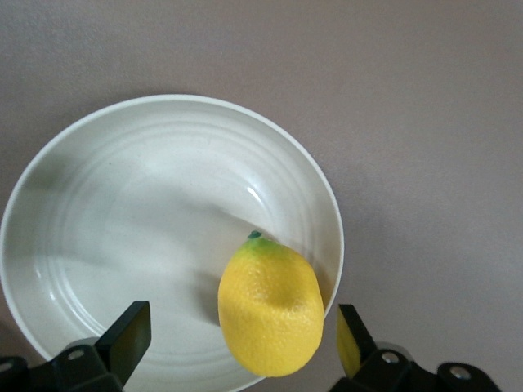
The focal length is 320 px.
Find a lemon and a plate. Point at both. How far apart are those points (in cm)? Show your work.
Lemon: at (270, 306), depth ≈ 16.4 cm
Plate: at (122, 204), depth ≈ 18.8 cm
Difference across the image ≈ 10.2 cm
Depth difference = 18.8 − 16.4 = 2.4 cm
Straight-line distance = √(difference across the image² + depth difference²) = √(10.2² + 2.4²) = 10.5 cm
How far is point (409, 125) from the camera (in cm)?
21.9
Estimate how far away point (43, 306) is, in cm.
18.3
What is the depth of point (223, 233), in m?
0.20
